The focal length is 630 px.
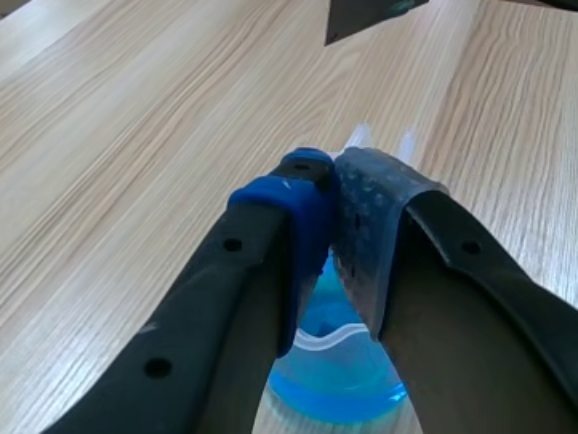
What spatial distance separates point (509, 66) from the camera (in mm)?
498

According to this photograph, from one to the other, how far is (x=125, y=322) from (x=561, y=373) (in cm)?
27.5

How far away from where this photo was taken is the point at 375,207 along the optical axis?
11.0cm

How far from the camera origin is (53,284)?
335 mm

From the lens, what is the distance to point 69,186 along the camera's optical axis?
39.3cm

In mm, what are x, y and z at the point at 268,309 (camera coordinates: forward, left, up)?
(97, 3, -14)

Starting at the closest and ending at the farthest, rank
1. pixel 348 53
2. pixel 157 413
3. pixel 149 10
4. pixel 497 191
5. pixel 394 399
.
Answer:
pixel 157 413 → pixel 394 399 → pixel 497 191 → pixel 348 53 → pixel 149 10

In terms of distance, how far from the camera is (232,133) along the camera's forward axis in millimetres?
433

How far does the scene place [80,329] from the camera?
314mm

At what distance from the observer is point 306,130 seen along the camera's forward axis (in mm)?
436

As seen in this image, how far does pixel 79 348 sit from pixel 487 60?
380 millimetres

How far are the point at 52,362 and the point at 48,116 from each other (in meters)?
0.217

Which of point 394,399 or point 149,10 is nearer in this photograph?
point 394,399

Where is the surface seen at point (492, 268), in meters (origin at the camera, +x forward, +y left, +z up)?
(0.086, -0.028, -0.007)

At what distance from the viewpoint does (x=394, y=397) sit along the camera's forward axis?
258 millimetres

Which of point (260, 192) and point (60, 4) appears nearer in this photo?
point (260, 192)

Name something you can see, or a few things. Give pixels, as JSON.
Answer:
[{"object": "beaker", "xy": [335, 369]}]

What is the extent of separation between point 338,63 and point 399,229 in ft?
1.375
